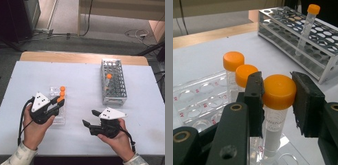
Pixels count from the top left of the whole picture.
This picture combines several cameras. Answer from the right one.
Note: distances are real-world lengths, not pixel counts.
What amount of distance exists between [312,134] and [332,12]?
4.539ft

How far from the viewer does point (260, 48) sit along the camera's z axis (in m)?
0.397

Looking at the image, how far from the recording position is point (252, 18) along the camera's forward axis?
2.341 meters

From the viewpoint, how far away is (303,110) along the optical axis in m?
0.080

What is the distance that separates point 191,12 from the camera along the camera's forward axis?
4.685ft

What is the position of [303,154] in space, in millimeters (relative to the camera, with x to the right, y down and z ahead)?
(66, 99, 201)

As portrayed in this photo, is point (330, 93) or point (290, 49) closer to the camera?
point (330, 93)

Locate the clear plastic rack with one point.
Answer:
(198,101)

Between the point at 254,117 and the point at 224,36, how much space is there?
441 millimetres

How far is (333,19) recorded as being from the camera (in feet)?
3.895

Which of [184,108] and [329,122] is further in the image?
[184,108]

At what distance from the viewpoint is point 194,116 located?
154 mm

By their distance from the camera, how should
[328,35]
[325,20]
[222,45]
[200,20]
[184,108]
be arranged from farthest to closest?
[200,20] > [325,20] > [222,45] > [328,35] > [184,108]

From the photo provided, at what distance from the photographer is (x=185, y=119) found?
0.151 metres

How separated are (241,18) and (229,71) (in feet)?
8.113

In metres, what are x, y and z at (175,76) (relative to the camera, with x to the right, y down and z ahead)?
(-0.156, -0.011, 0.297)

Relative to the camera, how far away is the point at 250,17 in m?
2.389

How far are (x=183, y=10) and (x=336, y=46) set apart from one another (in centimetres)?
148.8
